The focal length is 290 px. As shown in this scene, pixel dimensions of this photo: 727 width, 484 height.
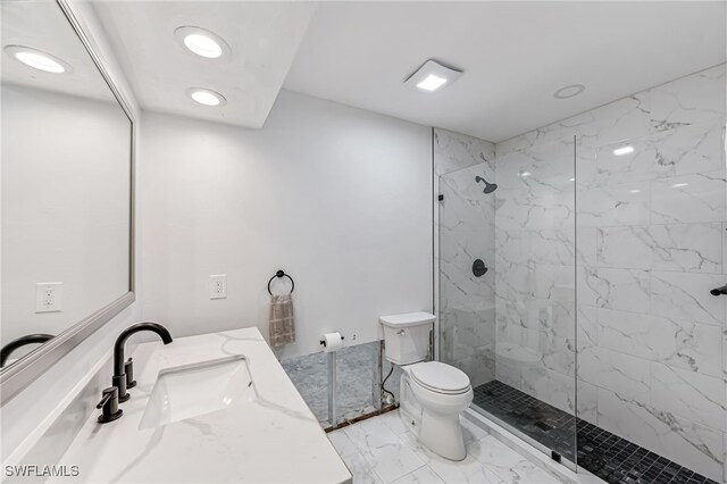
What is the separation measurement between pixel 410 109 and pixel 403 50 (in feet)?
2.32

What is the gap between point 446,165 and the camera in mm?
2729

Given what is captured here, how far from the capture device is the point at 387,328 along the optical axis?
2.30 meters

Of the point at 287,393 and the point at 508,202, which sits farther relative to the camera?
the point at 508,202

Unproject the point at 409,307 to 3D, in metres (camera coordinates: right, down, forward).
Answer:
(0.39, 0.56, 2.49)

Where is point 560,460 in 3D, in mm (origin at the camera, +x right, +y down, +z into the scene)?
(1206, 1338, 1782)

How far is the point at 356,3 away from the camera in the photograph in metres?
1.30

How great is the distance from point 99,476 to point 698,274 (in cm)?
288

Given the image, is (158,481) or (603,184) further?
(603,184)

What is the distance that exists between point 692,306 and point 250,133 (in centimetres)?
297

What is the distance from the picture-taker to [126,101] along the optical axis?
4.17 ft

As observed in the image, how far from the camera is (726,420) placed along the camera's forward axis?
167cm

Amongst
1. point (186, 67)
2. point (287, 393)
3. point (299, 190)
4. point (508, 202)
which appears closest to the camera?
point (287, 393)

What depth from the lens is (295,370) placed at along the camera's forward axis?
2014 millimetres

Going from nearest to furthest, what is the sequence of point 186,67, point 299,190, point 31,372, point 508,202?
point 31,372 < point 186,67 < point 299,190 < point 508,202

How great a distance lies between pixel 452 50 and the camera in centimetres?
161

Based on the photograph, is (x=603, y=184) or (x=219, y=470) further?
(x=603, y=184)

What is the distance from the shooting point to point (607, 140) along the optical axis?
2205 mm

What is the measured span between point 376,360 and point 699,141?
8.49ft

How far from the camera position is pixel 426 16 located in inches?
54.0

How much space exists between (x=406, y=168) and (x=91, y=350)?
7.26 ft

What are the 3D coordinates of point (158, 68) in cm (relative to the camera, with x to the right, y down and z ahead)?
(-88, -74, 125)

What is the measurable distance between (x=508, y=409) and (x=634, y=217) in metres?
1.68
